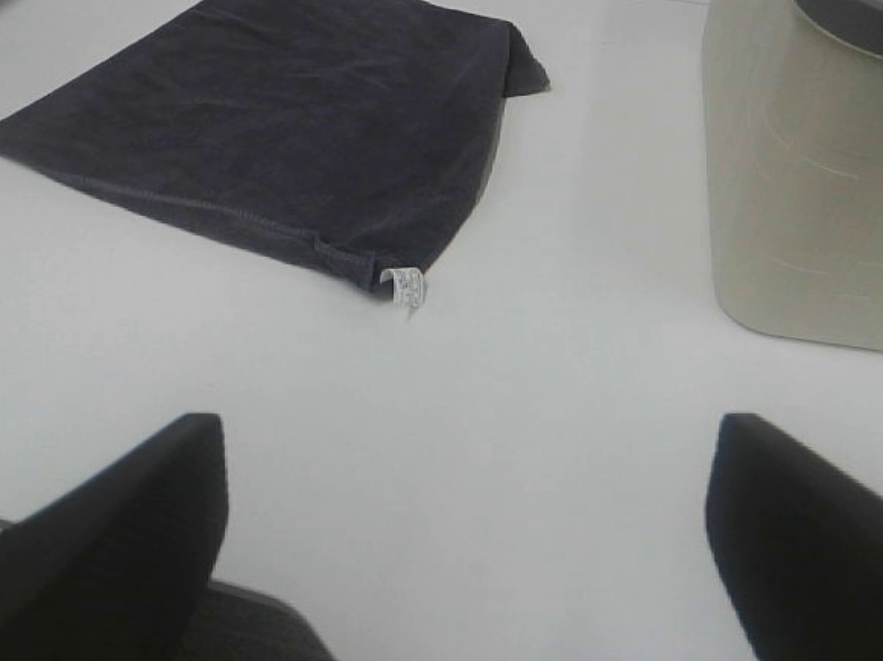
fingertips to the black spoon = black spoon not found
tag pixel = (408,287)
